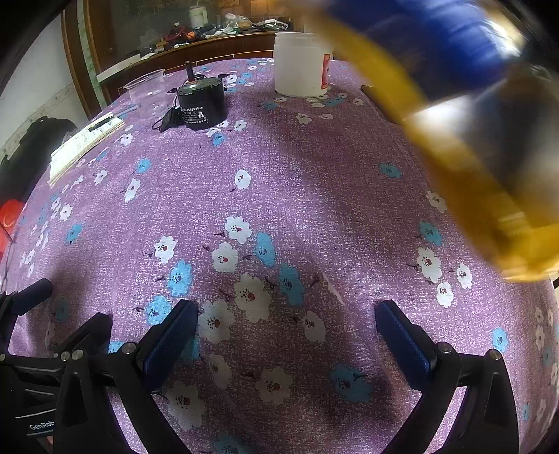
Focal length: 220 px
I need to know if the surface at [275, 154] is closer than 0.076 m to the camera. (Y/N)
N

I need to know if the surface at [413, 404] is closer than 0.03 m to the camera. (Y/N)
N

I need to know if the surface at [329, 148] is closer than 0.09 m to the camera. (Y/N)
N

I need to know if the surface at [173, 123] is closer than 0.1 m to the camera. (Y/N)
N

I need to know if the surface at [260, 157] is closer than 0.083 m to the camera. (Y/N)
N

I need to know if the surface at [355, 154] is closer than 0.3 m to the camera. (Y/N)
Y

